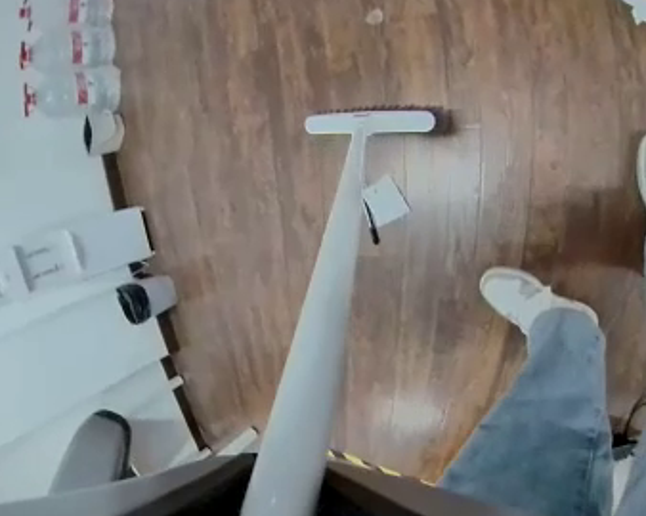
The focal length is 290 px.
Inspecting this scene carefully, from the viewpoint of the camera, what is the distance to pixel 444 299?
2.266 feet

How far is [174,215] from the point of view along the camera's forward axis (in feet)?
4.344

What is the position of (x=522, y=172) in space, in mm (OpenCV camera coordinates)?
(394, -179, 532)

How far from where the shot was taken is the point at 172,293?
1.543 meters

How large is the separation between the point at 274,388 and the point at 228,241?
69.9 centimetres

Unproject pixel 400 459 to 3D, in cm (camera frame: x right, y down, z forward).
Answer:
(30.5, 71.6, 88.4)

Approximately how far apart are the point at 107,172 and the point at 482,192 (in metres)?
1.974

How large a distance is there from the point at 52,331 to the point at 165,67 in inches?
60.34

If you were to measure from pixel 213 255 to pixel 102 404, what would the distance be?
1477mm

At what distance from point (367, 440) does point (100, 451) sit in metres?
1.081

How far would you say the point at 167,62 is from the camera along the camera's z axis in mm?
1049

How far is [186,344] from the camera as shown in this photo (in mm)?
1707

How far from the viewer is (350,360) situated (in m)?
0.913

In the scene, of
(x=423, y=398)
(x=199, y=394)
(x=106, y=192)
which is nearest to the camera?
(x=423, y=398)

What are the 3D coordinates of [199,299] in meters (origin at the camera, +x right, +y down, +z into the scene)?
(-0.639, 0.201, 1.405)

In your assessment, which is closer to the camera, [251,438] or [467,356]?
[467,356]

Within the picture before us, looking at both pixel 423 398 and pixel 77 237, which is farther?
pixel 77 237

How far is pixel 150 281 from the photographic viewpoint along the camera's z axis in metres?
1.464

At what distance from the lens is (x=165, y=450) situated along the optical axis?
1877mm

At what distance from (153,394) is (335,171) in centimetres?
212.9

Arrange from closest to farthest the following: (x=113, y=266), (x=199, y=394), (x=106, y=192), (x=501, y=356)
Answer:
1. (x=501, y=356)
2. (x=113, y=266)
3. (x=106, y=192)
4. (x=199, y=394)

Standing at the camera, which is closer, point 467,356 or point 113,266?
point 467,356

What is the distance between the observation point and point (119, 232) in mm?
1411
